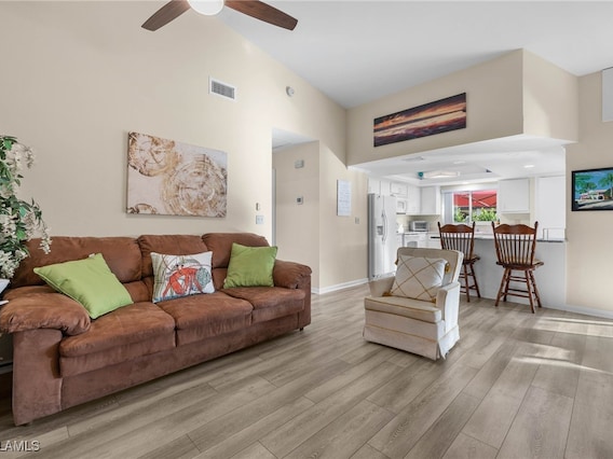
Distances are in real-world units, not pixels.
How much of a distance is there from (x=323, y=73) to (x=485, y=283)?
3.79 meters

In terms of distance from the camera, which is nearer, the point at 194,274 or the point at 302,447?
the point at 302,447

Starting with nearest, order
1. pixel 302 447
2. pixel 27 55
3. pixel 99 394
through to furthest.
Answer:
pixel 302 447
pixel 99 394
pixel 27 55

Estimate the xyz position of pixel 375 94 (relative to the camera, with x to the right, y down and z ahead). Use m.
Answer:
(1.05, -2.06, 4.52)

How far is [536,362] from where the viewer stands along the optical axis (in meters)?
2.30

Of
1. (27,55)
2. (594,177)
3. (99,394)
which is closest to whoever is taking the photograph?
(99,394)

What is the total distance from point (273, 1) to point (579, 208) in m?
4.21

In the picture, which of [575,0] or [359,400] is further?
[575,0]

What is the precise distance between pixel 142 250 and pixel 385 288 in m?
2.27

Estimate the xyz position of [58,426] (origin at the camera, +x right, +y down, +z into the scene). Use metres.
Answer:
(-1.33, 1.06, 1.62)

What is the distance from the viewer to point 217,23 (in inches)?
132

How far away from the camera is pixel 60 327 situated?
163 centimetres

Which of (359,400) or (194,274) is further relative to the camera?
(194,274)

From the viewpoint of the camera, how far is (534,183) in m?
6.10

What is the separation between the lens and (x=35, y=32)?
2.31 m

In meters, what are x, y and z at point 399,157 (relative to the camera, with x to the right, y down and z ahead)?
(1.38, -1.06, 4.37)

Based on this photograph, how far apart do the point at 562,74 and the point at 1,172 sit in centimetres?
539

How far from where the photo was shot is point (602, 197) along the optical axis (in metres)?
3.44

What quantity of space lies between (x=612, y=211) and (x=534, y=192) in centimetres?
300

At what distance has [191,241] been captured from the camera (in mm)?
2919

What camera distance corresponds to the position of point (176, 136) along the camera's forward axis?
3.07 meters

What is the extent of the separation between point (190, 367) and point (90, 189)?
173 cm

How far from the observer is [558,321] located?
10.7ft
